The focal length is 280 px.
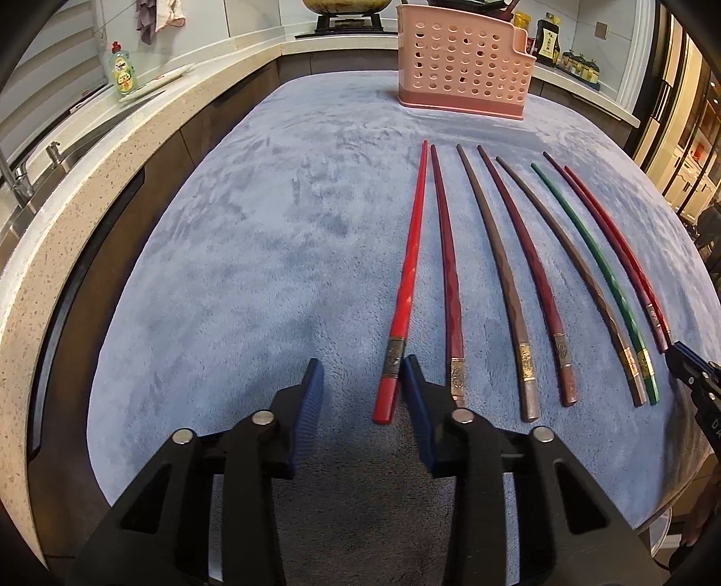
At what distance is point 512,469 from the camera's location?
6.2cm

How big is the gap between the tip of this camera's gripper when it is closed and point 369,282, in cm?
4.5

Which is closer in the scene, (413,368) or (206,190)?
(413,368)

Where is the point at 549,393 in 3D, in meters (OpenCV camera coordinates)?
(0.095, 0.051, 0.110)

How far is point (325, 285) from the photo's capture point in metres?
0.15

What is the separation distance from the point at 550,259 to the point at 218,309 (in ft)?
0.70

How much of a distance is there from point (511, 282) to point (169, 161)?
15.17 inches

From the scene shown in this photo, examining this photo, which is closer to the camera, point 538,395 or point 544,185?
point 538,395

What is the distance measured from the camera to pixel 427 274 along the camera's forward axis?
15.1 cm

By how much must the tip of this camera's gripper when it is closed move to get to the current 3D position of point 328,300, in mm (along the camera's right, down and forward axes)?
(-17, -31, 13)

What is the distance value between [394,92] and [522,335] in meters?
0.38

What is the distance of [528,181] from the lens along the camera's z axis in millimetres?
203

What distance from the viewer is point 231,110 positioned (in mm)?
380

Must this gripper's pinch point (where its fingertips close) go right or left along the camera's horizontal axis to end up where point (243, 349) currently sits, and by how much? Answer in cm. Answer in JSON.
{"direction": "left", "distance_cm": 5.9}

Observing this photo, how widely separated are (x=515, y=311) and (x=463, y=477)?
0.10 meters

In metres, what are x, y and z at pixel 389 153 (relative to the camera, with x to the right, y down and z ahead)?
(0.025, -0.123, 0.223)

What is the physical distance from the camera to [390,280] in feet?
0.49

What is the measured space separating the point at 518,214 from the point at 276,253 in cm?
16.9

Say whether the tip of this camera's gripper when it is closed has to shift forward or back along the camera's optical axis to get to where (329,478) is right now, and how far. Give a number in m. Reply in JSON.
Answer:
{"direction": "back", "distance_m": 0.034}

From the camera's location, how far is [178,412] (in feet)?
0.36

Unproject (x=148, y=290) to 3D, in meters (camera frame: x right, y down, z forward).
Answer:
(-0.148, -0.001, 0.152)

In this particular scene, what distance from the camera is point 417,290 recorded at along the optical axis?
146mm

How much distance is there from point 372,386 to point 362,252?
0.08 m

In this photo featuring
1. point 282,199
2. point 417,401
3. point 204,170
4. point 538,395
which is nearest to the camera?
point 417,401

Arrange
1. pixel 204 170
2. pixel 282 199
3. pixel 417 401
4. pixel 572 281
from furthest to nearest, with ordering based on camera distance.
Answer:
pixel 204 170
pixel 282 199
pixel 572 281
pixel 417 401

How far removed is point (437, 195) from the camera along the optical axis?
7.39 inches

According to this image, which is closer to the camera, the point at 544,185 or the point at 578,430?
the point at 578,430
